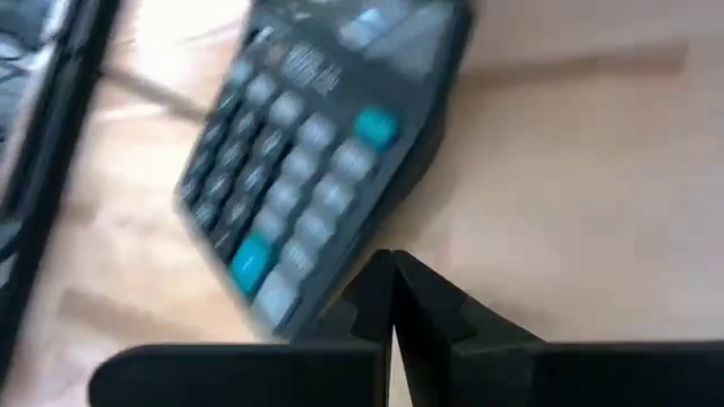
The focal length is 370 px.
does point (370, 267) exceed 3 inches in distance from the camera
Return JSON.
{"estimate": true}
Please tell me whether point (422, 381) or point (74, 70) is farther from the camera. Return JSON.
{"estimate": "point (74, 70)"}
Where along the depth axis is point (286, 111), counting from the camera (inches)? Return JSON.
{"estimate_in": 6}
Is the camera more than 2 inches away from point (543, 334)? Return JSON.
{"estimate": true}
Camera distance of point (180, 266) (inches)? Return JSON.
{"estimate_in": 8}
